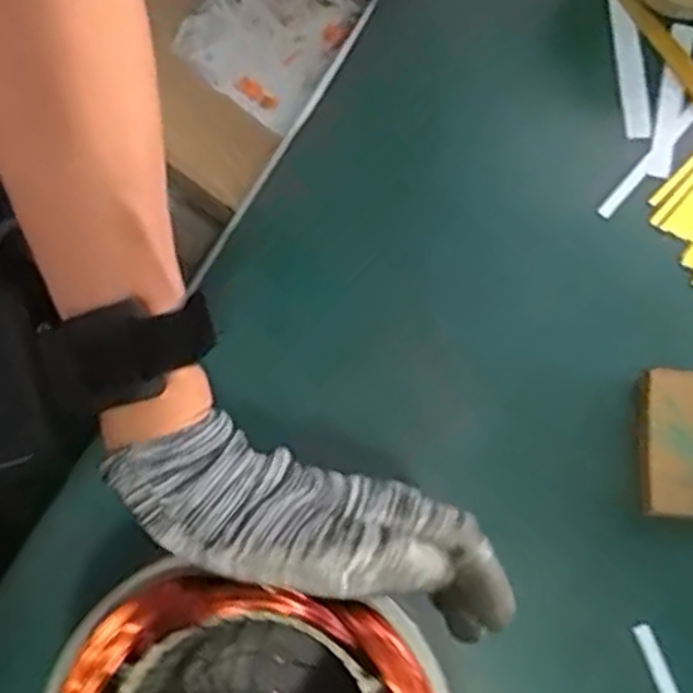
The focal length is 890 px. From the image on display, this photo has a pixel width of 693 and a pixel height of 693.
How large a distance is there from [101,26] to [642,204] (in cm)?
36.6

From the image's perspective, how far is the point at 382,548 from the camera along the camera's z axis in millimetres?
311

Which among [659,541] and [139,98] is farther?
[659,541]

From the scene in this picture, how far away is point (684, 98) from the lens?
0.573 m

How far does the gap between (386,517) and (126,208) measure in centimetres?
14.6

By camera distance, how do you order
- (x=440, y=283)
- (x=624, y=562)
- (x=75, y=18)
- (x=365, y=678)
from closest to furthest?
(x=75, y=18) → (x=365, y=678) → (x=624, y=562) → (x=440, y=283)

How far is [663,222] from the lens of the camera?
1.810 feet

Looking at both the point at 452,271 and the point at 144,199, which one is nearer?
the point at 144,199

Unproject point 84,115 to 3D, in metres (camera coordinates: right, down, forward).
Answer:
(-0.089, -0.078, 0.303)

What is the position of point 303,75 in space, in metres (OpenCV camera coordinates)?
(-0.058, -0.352, 1.179)

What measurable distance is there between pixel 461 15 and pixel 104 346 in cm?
37.7

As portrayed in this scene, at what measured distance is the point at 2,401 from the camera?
0.438 m

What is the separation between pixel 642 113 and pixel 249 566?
40.7 cm

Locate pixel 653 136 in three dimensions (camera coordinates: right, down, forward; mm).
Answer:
(189, -129, 564)

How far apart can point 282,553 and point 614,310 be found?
1.026 ft

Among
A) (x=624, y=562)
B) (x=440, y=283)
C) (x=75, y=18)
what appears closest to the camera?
(x=75, y=18)

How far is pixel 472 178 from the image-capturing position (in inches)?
22.37

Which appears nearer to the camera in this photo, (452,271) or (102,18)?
(102,18)

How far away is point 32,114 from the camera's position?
0.307 metres

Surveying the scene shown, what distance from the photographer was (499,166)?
0.570 meters

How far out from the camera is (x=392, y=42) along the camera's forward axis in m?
0.578

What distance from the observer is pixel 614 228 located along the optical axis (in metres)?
0.556

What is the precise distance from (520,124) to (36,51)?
0.353 meters
